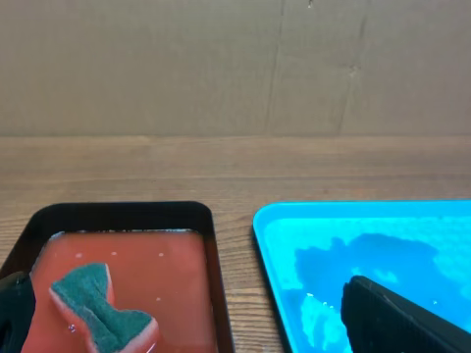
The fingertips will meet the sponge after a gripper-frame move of 5.1 centimetres left, 12.7 centimetres down and 8.4 centimetres forward.
